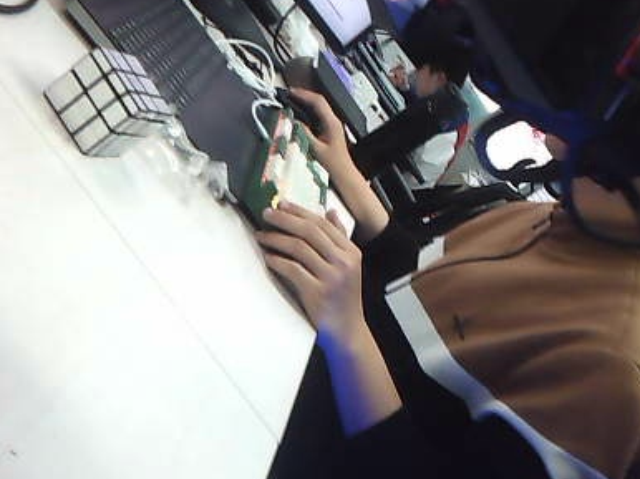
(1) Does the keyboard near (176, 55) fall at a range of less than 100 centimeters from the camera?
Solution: Yes
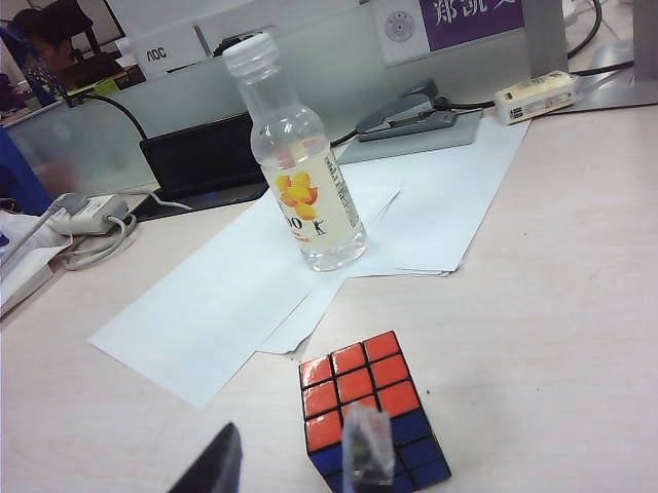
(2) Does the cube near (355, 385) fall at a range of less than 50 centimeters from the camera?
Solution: Yes
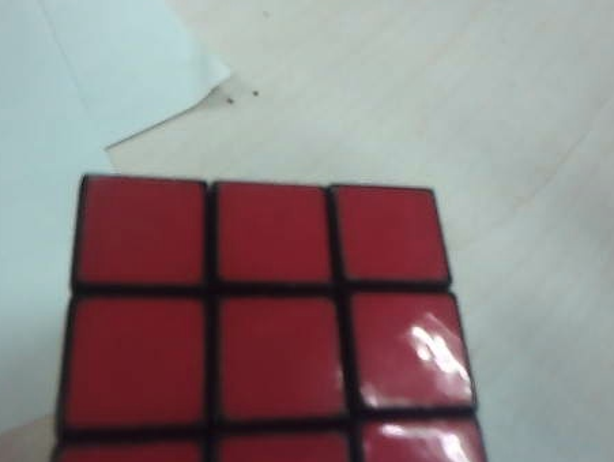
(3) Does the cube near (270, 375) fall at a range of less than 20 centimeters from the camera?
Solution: Yes
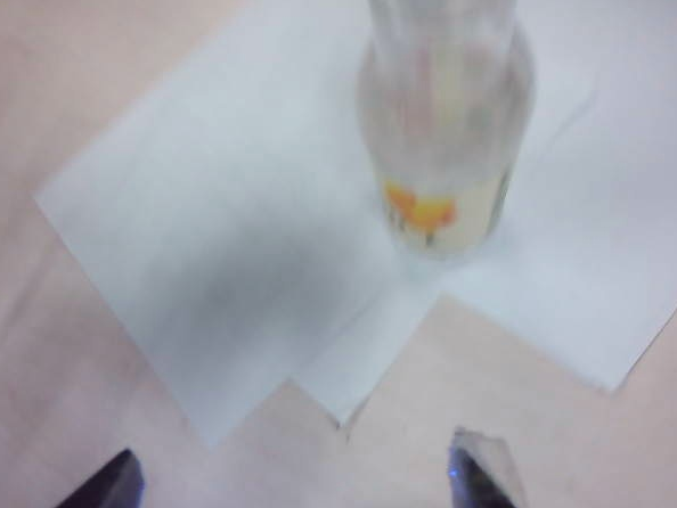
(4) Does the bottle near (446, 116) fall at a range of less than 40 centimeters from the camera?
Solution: Yes
